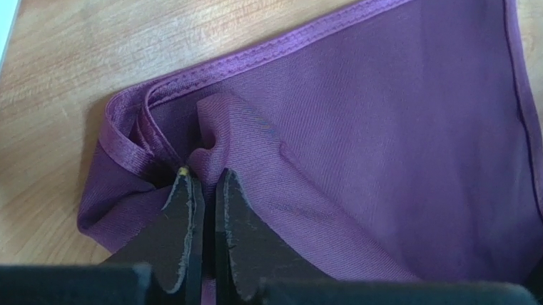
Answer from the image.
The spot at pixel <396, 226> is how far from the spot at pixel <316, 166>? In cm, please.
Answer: 5.3 centimeters
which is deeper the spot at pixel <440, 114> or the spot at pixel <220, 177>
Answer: the spot at pixel <440, 114>
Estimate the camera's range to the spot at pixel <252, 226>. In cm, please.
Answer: 9.8 centimeters
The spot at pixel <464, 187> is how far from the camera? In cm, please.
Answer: 23.3 centimeters
